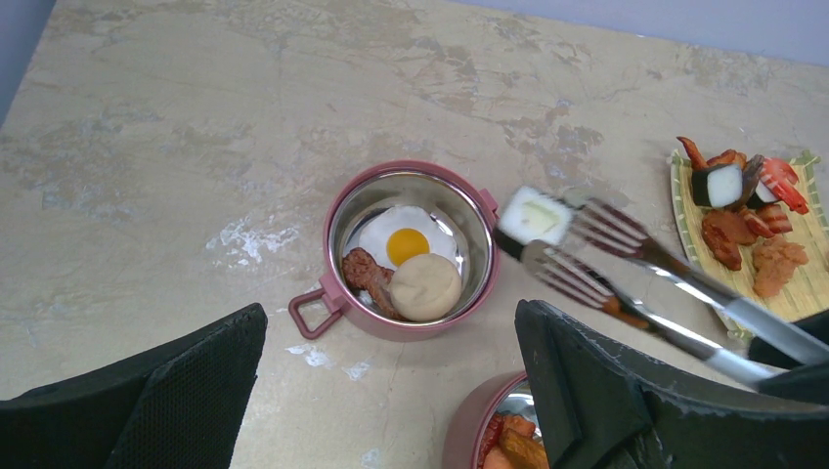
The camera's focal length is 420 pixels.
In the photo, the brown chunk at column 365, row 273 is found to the left of the gripper.
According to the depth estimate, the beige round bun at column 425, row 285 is 32.7 cm from the camera.
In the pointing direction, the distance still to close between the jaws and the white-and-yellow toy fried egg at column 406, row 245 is 17.1 cm.
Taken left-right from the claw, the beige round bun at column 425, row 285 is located 1.2 cm to the right.
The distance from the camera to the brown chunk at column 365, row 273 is 36.1 cm.
